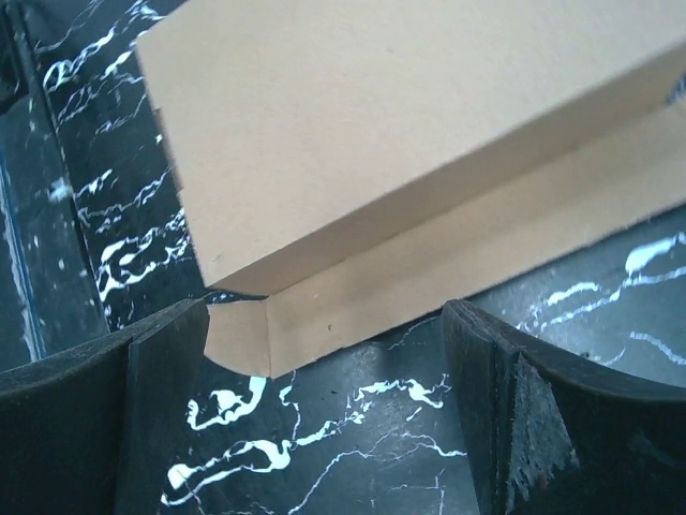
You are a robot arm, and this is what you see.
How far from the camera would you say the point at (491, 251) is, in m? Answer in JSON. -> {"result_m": 0.231}
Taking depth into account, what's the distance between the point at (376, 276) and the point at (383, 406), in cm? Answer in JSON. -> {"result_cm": 7.6}
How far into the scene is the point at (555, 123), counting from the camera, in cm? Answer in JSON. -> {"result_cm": 19.6}
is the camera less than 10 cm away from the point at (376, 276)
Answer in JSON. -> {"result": false}
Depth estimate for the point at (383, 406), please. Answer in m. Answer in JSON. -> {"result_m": 0.247}
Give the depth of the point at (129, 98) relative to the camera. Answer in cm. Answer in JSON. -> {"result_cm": 35.8}
